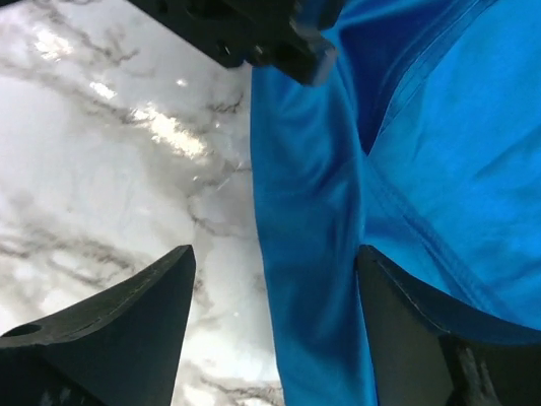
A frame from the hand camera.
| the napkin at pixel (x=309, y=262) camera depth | 8.0 inches. |
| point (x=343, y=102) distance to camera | 7.2 inches. |
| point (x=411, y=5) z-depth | 6.7 inches. |
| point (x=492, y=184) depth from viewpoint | 7.7 inches. |
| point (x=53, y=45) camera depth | 7.4 inches. |
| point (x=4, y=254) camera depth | 8.9 inches. |
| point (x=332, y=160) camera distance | 7.5 inches. |
